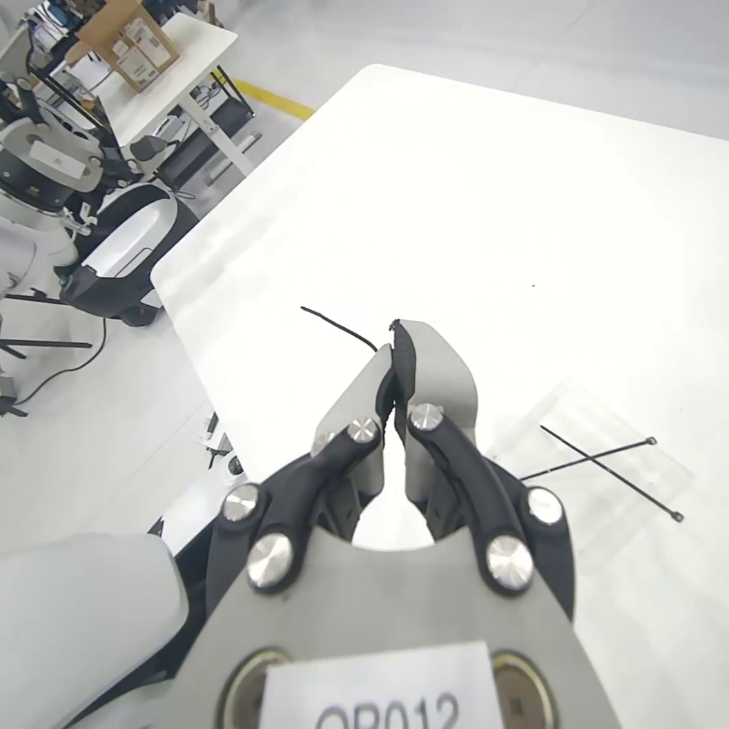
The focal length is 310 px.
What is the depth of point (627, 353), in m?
0.27
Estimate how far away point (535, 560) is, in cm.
6.1
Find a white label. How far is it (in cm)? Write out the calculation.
Pixel: (442, 687)
Opposite edges: (265, 685), (493, 685)
Size in pixels = 493 - 265 = 228 px
Actual size ~ 3.3 cm
Distance = focal length * actual size / size in pixels = 310 * 3.3 / 228 = 4.5 cm
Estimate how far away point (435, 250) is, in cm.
37.4
